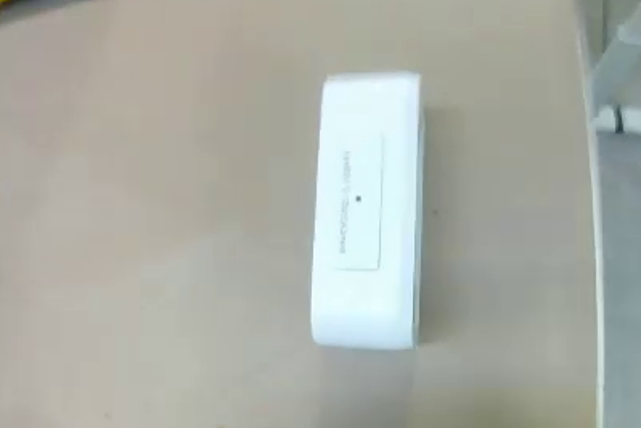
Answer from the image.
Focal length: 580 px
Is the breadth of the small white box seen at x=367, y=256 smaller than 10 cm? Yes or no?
yes
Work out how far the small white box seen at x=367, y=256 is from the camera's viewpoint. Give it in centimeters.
about 26 cm
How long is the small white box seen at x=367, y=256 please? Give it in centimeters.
about 13 cm
